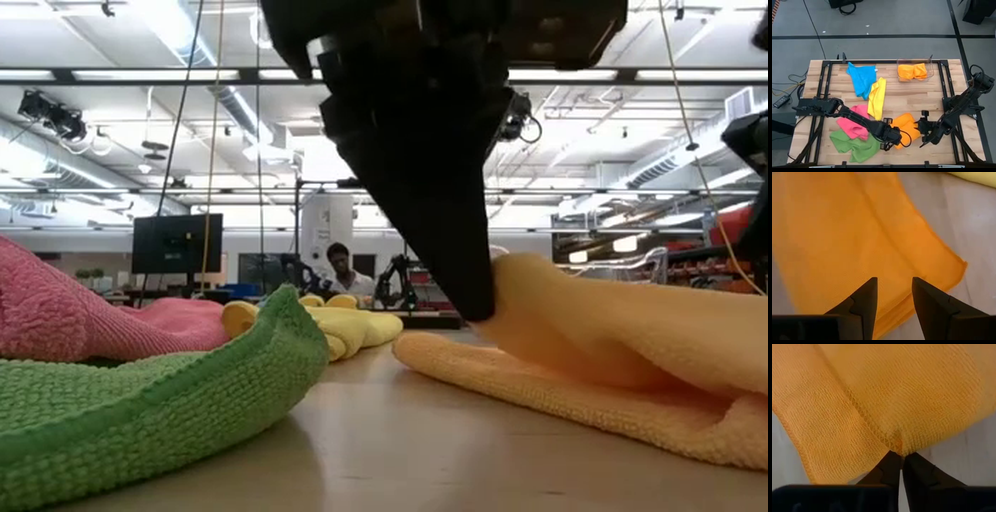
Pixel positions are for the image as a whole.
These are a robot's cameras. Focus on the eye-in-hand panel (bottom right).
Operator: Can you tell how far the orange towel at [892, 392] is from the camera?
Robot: Roughly 4.4 in from the viewpoint.
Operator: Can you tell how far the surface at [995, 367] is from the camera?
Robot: Roughly 4.1 in from the viewpoint.
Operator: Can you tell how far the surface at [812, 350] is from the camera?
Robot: Roughly 5.1 in from the viewpoint.
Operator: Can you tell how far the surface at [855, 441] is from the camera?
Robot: Roughly 4.8 in from the viewpoint.
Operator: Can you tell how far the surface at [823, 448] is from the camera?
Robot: Roughly 4.9 in from the viewpoint.
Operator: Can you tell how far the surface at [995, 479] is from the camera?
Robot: Roughly 4.8 in from the viewpoint.
